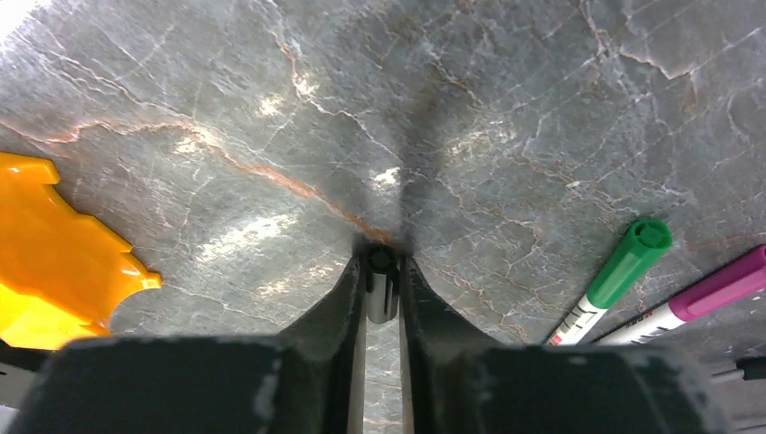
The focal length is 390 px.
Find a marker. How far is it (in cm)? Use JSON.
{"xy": [738, 279], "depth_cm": 14.0}
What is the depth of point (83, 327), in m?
0.124
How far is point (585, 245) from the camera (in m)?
0.140
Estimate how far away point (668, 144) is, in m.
0.107
